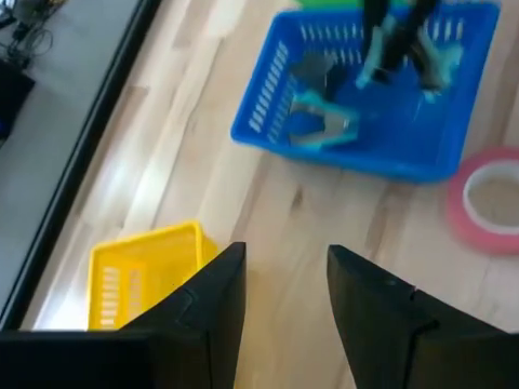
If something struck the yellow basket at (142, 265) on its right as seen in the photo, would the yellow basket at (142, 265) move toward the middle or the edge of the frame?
the edge
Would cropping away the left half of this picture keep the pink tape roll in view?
yes
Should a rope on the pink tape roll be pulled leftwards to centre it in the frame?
yes
